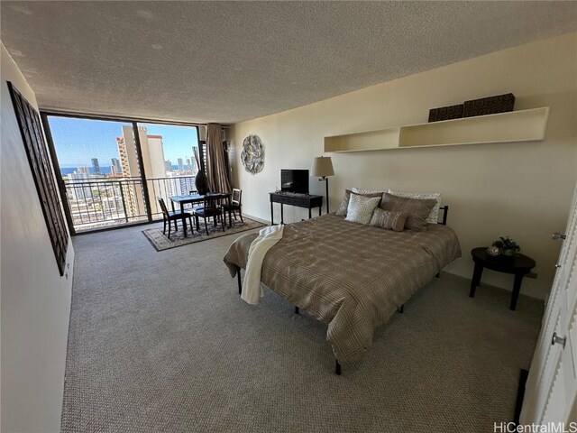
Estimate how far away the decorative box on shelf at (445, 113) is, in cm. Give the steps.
Opposite edges: (428, 116), (463, 110)
Real span ≈ 38.6 cm
Span in pixels = √((463 − 428)² + (116 − 110)²) = 36 px
Focal length ≈ 240 px
Distance from the camera = focal length × real span ÷ span in pixels = 240 × 38.6 ÷ 36 = 257.3 cm
